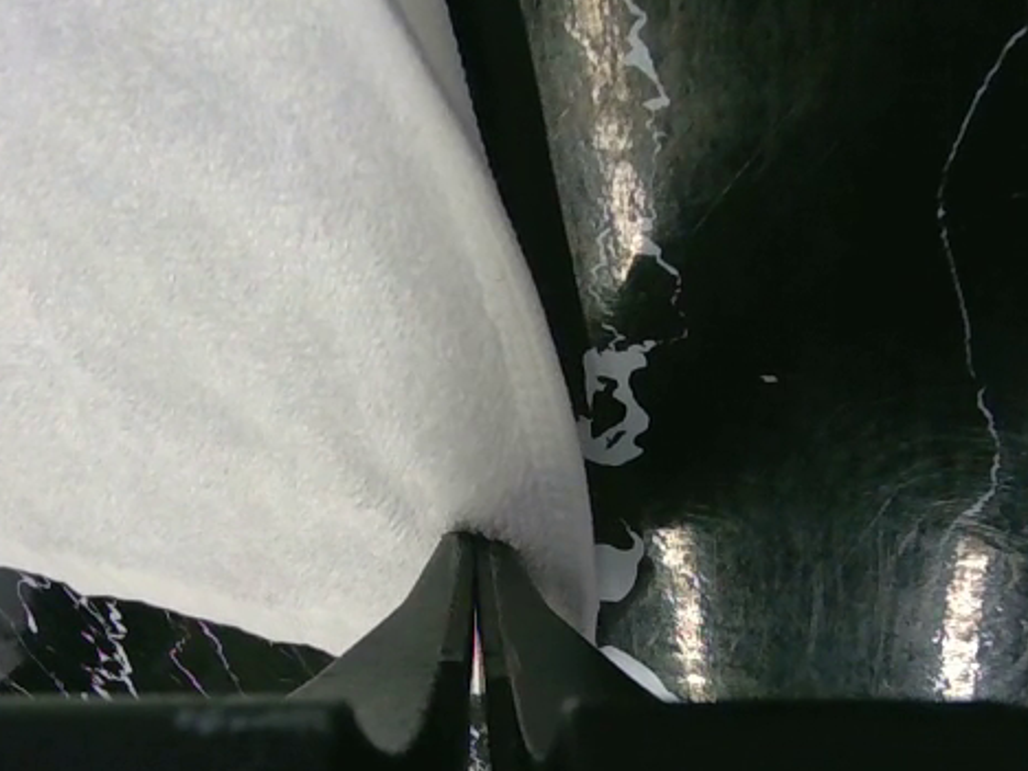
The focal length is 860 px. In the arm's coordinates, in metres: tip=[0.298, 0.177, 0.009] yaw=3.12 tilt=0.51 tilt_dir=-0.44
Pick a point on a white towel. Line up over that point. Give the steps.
White towel: pixel (157, 310)
Where the gripper would land: (477, 550)
Error right in the picture ≈ -0.058 m
Error up in the picture ≈ 0.036 m
Picture right, in the arm's axes = (cos(yaw), sin(yaw)) = (cos(3.12), sin(3.12)) = (-1.000, 0.022)
Picture up, in the arm's axes = (-sin(yaw), cos(yaw)) = (-0.022, -1.000)
Move = error right · picture right + error up · picture up = -0.058 · (-1.000, 0.022) + 0.036 · (-0.022, -1.000) = (0.057, -0.037) m
Goal = tip + move = (0.298, 0.177) + (0.057, -0.037) = (0.355, 0.140) m
Distance to move = √(0.057² + (-0.037)²) = 0.068 m
Already lined up (within 0.02 m)? 0.068 ≥ 0.02, so no
